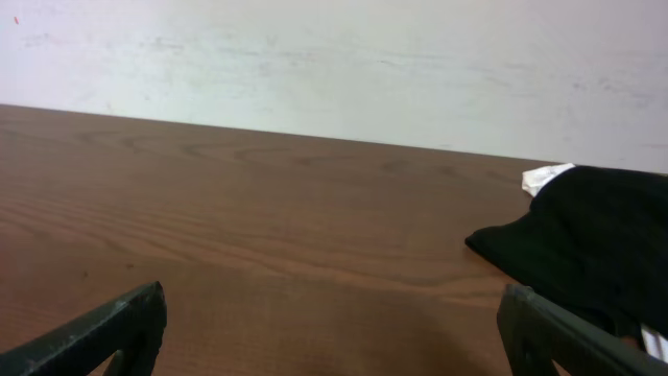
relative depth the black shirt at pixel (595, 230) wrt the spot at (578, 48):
-12.1 cm
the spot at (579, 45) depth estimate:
48.6 cm
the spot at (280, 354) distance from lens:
25.7 cm
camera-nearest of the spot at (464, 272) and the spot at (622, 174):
the spot at (464, 272)
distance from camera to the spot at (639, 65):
48.7 cm
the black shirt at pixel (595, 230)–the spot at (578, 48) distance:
28.6 cm
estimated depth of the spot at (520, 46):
49.8 cm
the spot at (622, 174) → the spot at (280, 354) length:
47.8 cm
